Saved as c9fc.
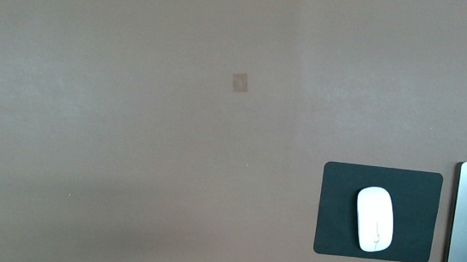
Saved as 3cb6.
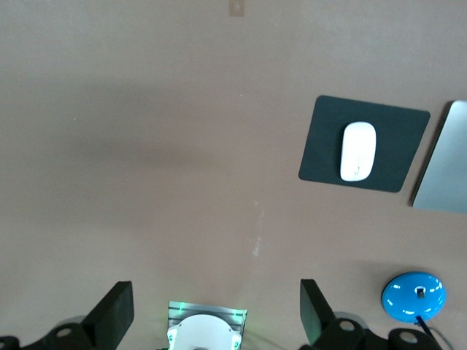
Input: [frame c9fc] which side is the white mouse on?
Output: Right
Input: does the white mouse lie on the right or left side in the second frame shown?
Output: Right
